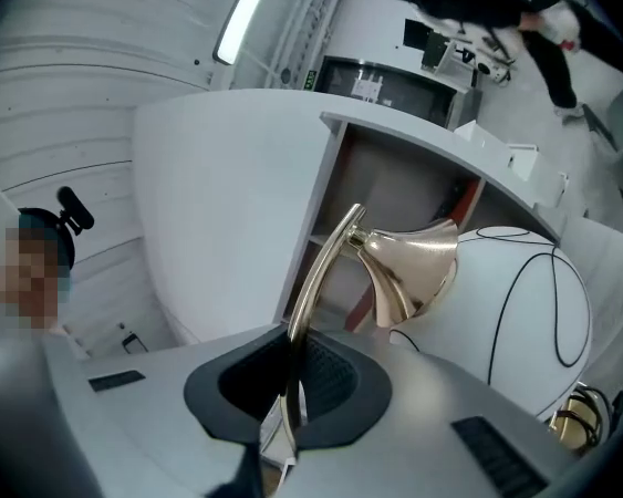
Which has the larger depth value, point (x=163, y=317) or point (x=272, y=302)?
point (x=163, y=317)
Looking at this photo, is point (x=336, y=174) or point (x=208, y=266) farther from where the picture was taken?
point (x=208, y=266)
Point (x=215, y=123) is how far from the camera, in m?
roughly 0.477m
What distance is point (x=246, y=288) from the camera at, in m?
roughly 0.720m
